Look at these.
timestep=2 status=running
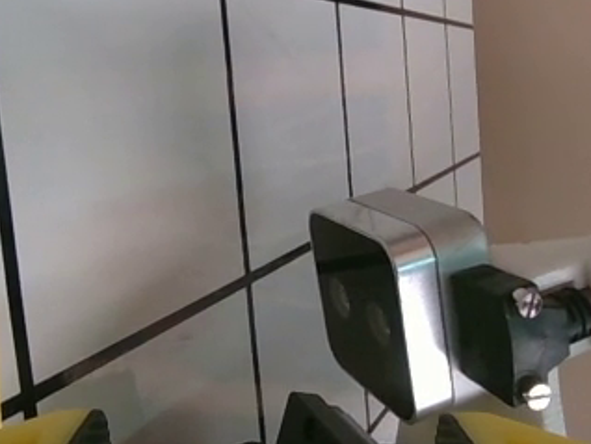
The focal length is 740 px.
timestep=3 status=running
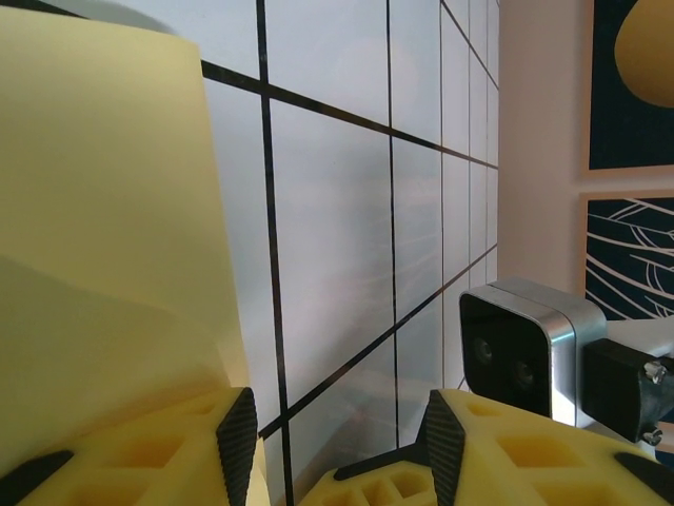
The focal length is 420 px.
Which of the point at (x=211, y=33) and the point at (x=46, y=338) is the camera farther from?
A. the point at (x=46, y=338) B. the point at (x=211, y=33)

B

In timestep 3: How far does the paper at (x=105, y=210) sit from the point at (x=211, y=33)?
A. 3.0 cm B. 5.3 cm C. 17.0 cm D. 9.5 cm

B

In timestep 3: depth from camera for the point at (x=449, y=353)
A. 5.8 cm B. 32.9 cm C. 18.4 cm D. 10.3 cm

B

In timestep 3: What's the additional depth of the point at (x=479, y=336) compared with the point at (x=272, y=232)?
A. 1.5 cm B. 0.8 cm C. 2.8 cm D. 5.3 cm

C

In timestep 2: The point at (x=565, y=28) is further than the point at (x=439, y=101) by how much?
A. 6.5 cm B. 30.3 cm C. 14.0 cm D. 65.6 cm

C

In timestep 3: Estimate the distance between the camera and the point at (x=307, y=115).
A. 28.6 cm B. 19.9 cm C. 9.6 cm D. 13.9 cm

D

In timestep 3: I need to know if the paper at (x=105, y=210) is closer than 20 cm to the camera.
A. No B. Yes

B

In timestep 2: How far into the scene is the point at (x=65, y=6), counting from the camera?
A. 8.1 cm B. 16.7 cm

B

